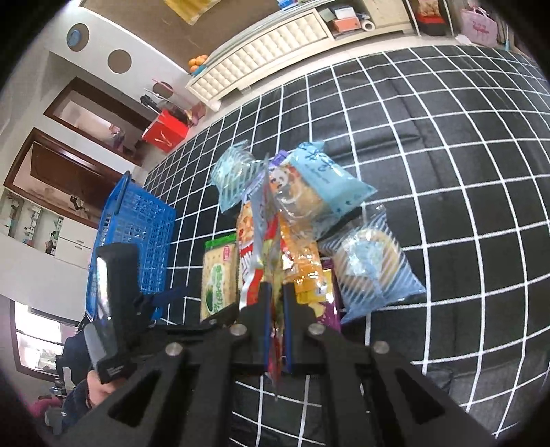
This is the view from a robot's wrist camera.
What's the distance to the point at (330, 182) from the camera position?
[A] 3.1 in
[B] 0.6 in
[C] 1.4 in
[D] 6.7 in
D
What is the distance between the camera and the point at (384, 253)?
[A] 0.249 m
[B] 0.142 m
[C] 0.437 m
B
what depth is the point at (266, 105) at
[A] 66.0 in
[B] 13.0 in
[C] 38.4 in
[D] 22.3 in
B
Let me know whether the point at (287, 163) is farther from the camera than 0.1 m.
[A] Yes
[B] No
A
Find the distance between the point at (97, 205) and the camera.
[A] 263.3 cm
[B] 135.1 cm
A
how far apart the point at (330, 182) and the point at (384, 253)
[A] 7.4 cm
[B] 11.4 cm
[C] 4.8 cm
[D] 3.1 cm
A
